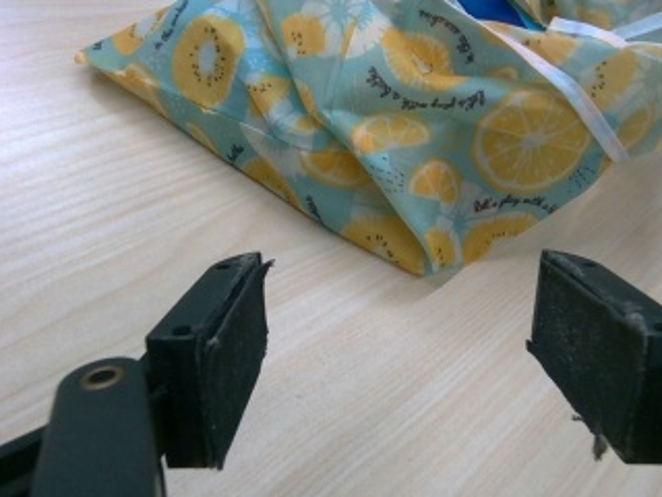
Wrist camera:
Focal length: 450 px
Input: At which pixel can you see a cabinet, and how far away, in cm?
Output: not found
